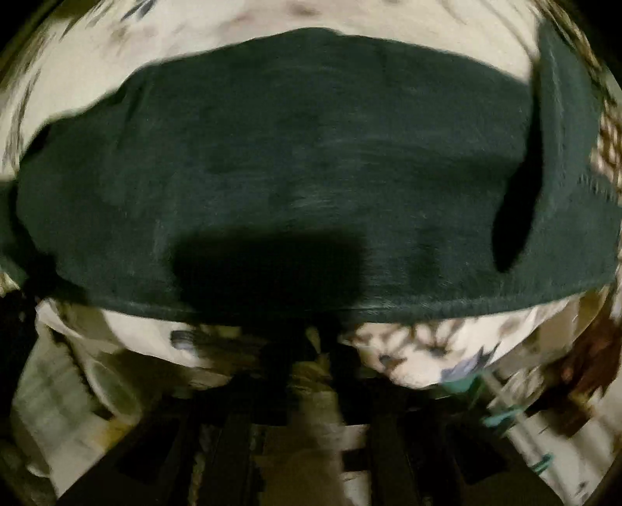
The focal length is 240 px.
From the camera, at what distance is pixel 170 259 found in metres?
0.122

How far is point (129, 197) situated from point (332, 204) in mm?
135

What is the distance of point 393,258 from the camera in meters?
0.115

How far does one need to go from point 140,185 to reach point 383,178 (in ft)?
0.492

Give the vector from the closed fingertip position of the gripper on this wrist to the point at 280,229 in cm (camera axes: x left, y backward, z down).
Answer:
(1.5, 1.3, -5.3)

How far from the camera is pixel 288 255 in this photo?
0.118m

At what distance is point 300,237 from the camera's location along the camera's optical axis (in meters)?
0.116

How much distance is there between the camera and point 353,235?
115 mm

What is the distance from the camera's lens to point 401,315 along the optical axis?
0.376ft

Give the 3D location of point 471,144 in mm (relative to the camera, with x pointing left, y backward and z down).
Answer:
(-103, -111, -75)

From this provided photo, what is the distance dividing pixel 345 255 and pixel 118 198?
0.160 m

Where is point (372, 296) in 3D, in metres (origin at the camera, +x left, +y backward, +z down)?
(-0.032, -0.116, 0.017)

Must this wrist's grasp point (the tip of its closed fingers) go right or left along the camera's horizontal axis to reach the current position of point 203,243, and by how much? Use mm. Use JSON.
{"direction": "left", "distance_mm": 58}

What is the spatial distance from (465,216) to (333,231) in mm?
77

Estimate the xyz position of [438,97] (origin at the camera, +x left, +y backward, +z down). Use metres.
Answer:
(-0.083, -0.108, -0.105)

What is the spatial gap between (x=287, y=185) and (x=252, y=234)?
0.099ft

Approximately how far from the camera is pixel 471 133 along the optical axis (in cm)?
11.0

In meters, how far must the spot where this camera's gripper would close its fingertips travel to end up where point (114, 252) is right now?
0.148

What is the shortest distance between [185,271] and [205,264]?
14 mm

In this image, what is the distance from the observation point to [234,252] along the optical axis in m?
0.119

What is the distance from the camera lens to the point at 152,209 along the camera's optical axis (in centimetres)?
12.2
